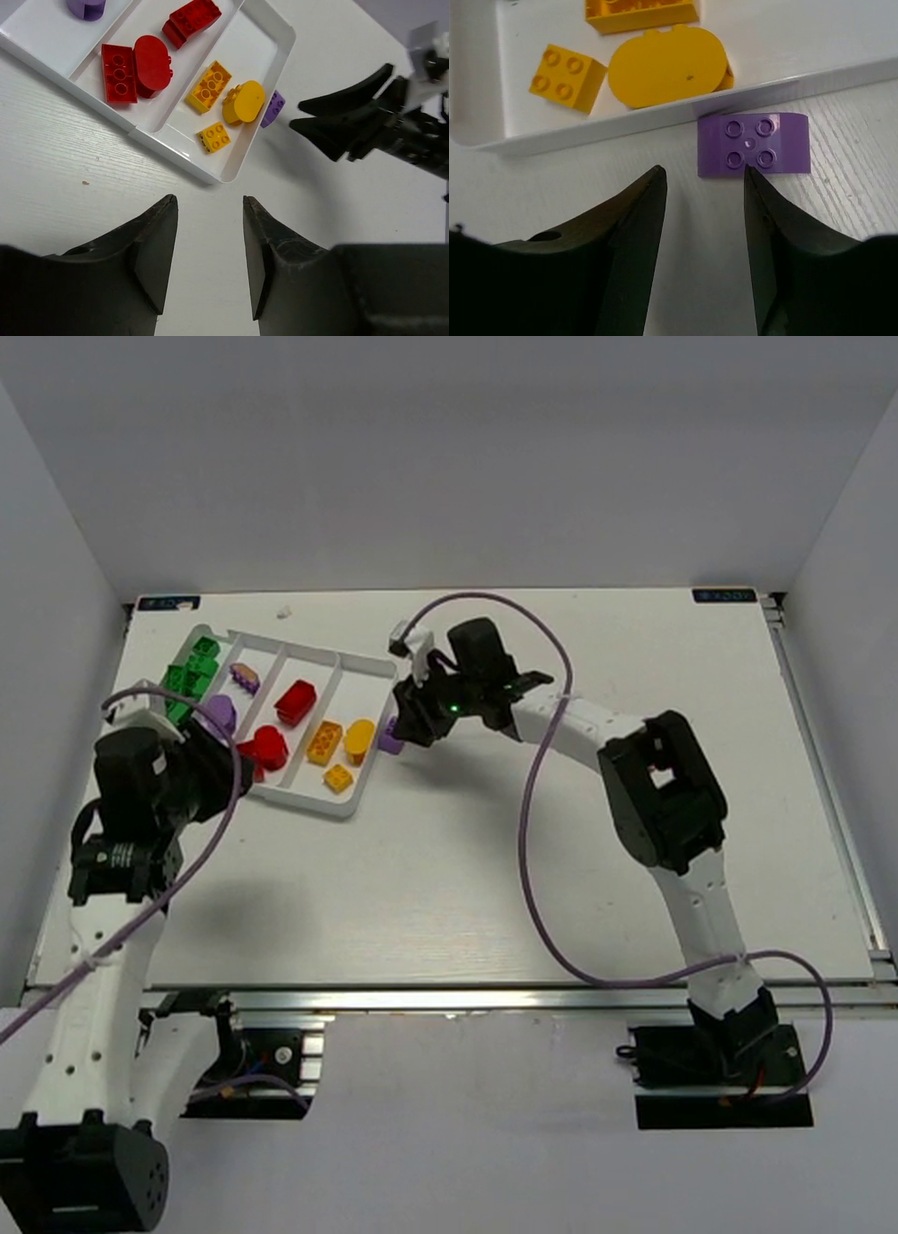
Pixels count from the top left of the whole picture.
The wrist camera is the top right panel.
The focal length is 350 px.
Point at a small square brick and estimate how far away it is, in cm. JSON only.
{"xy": [567, 77], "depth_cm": 20.0}
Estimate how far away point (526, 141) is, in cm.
18.2
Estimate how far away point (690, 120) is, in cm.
19.9
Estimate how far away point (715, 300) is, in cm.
19.1
